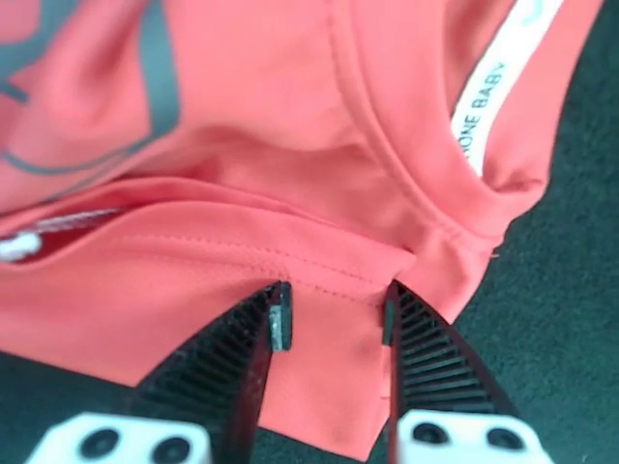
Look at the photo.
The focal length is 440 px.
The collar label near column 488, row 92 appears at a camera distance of 12 cm.
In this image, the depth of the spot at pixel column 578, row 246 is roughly 13 cm.
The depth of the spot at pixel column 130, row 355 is 14 cm.
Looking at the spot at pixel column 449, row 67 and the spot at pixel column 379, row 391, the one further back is the spot at pixel column 379, row 391.
